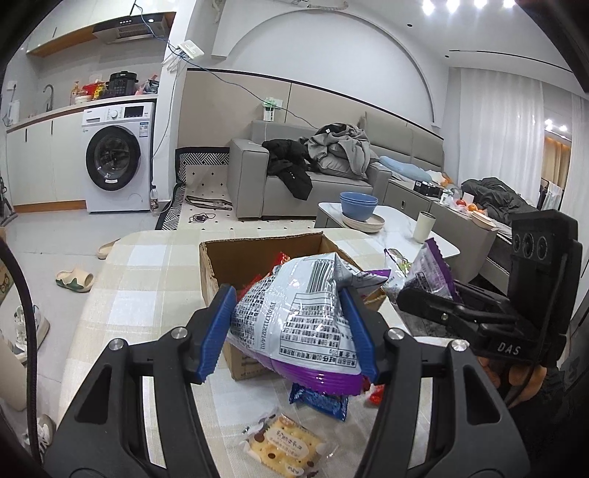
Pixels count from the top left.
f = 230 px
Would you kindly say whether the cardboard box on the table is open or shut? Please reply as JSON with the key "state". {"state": "open"}
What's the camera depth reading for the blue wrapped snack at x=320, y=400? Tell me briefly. 0.211 metres.
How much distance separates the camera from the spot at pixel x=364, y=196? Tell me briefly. 1.058 metres or so.
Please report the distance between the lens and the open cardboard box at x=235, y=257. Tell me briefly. Approximately 0.356 metres.
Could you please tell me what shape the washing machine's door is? Round
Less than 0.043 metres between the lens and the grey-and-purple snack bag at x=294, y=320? no
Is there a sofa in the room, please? Yes, there is.
